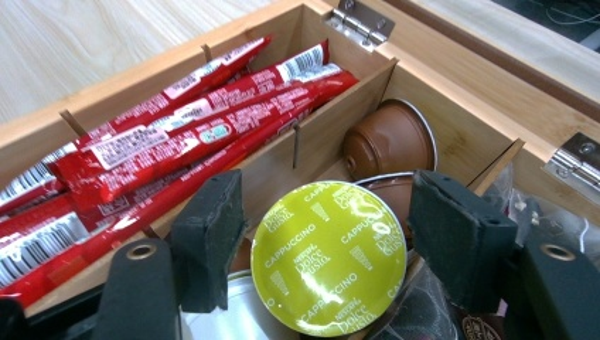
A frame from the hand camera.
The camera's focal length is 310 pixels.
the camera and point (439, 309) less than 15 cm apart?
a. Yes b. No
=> a.
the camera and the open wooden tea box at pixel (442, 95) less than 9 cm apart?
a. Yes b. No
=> b.
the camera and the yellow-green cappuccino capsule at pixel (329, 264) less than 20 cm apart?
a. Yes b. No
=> a.
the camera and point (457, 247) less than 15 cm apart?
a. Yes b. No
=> a.
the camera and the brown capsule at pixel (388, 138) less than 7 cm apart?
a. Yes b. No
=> b.
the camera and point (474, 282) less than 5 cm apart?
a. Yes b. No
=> b.
